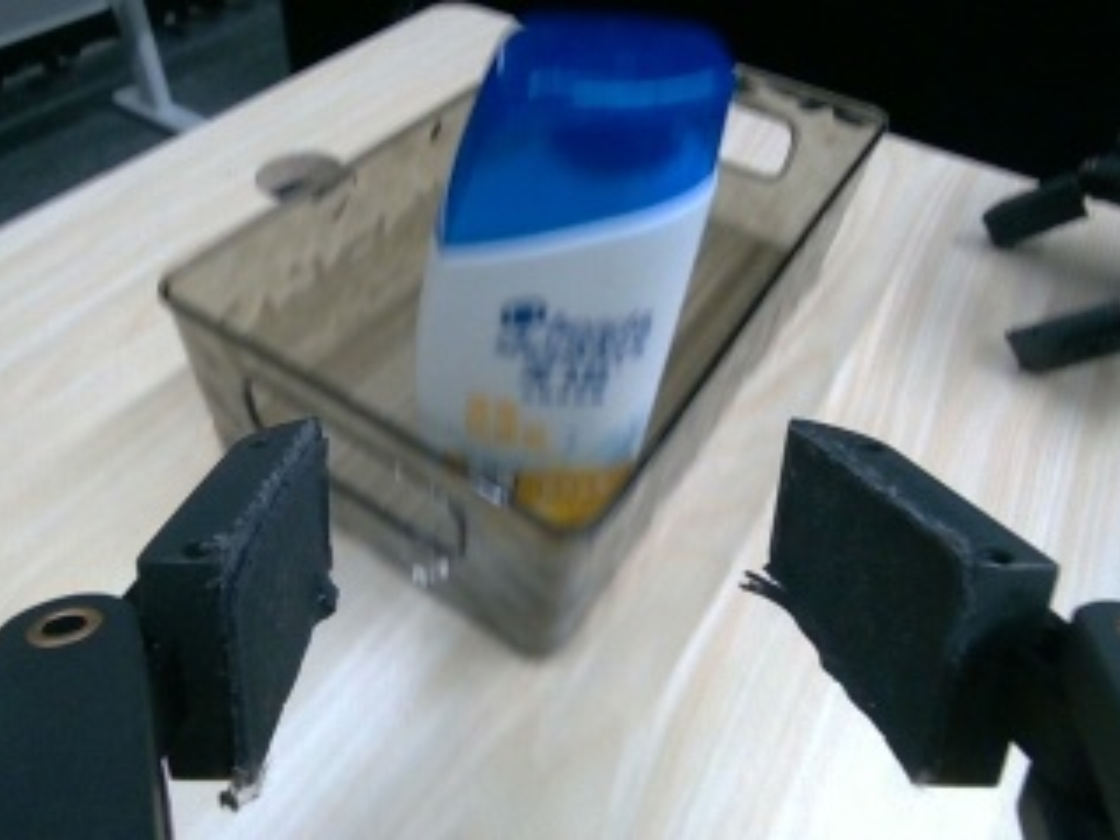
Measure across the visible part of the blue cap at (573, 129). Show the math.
True size ≈ 4.7 cm
Endpoints: (467, 129), (719, 129)
Size in pixels = 719 − 467 = 252 px
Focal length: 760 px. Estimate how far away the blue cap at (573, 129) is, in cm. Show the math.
Distance = focal length × true size ÷ size in pixels = 760 × 4.7 ÷ 252 = 14.2 cm
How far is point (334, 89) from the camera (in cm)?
48.1
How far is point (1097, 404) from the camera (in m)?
0.323
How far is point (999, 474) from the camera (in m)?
0.297
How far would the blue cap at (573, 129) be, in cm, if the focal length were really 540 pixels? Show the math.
Distance = focal length × true size ÷ size in pixels = 540 × 4.7 ÷ 252 = 10.1 cm
